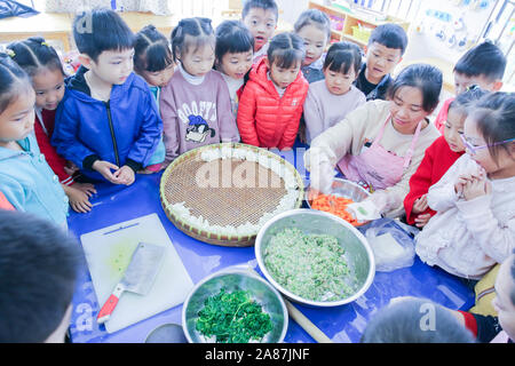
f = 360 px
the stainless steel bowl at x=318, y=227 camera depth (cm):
112.6
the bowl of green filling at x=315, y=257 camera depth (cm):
104.1
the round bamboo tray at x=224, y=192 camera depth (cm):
117.5
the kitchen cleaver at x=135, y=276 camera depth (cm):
93.9
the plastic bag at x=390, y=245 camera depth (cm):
109.2
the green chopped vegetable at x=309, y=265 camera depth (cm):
101.1
